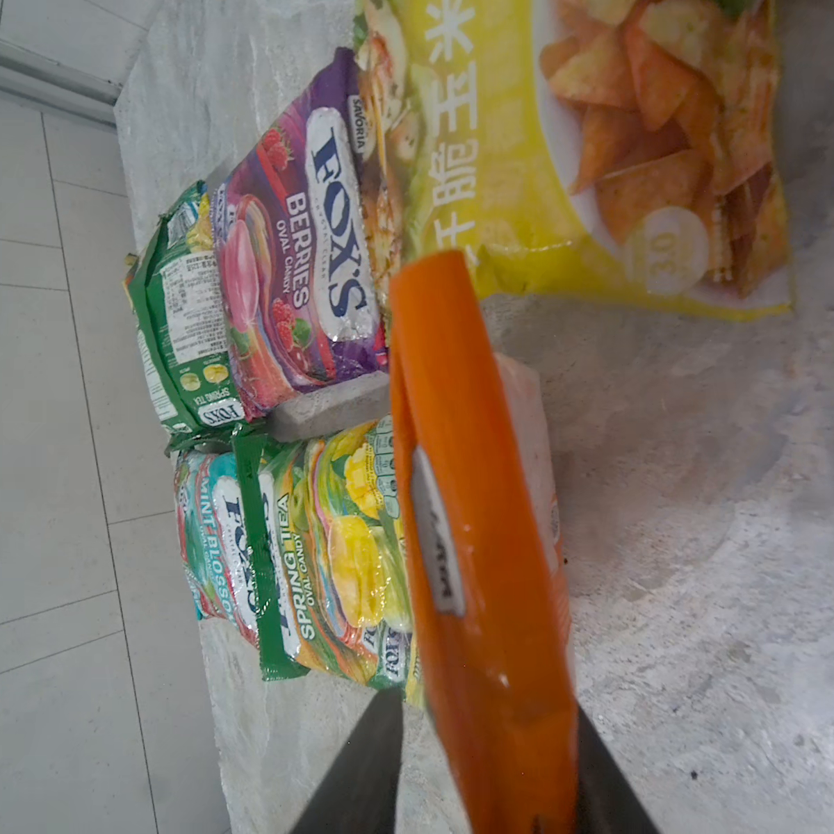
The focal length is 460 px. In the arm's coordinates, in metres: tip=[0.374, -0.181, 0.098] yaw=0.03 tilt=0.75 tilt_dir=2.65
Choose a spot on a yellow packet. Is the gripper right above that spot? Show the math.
Yellow packet: at (582, 144)
Going straight down, the gripper lands at: (626, 567)
Gap right in the image ~ 0.000 m
Gap up in the image ~ 0.118 m
Image right, in the arm's axes = (cos(yaw), sin(yaw)) = (cos(0.03), sin(0.03)) = (1.000, 0.030)
Image up, in the arm's axes = (-sin(yaw), cos(yaw)) = (-0.030, 1.000)
Move = gap right * image right + gap up * image up = 0.000 * (1.000, 0.030) + 0.118 * (-0.030, 1.000) = (-0.004, 0.118) m
Target = tip + move = (0.374, -0.181) + (-0.004, 0.118) = (0.370, -0.063) m
Distance to move = sqrt((-0.004)**2 + 0.118**2) = 0.118 m
Lined up (within 0.02 m)? 0.118 >= 0.02, so no
